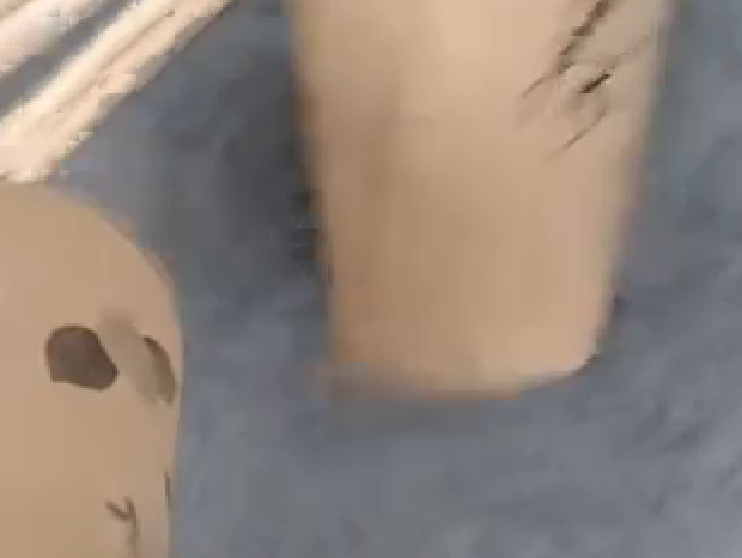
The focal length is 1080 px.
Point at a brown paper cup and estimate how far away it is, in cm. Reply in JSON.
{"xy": [482, 8], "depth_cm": 18.1}
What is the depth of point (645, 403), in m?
0.27
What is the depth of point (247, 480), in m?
0.26
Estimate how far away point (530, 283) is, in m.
0.20
